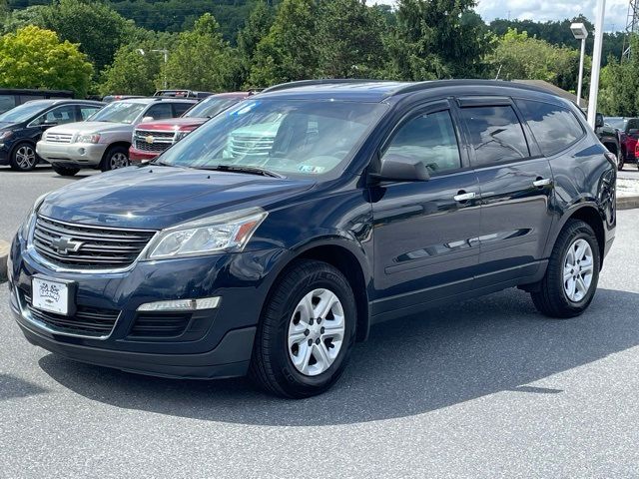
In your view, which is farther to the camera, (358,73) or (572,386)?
(358,73)

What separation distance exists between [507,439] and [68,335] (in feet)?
7.59

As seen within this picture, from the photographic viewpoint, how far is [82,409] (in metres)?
5.04

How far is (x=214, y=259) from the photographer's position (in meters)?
4.95

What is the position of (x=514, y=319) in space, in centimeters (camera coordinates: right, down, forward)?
(151, 62, 759)

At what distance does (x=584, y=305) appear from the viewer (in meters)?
7.73

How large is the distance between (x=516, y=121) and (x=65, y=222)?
11.6ft

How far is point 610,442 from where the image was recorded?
4816mm

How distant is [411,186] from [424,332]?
4.73ft

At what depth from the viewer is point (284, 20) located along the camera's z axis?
7656 cm

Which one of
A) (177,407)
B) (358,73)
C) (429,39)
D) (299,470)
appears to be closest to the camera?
(299,470)

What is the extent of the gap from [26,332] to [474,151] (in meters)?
3.14

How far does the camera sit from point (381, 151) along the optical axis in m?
5.96

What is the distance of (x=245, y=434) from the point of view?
4.77 metres

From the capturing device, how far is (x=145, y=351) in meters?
5.00

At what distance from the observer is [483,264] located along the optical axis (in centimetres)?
662

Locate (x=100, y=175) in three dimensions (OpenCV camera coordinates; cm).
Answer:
(-137, -40, 610)

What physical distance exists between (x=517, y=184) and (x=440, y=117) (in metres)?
0.84

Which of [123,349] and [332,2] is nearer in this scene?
[123,349]

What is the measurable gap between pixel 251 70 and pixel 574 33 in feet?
176

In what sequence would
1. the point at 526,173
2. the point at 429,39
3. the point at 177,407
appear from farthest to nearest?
the point at 429,39 → the point at 526,173 → the point at 177,407

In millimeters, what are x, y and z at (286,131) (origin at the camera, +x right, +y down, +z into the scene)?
(-211, -685, 6188)

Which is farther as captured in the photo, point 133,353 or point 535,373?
point 535,373
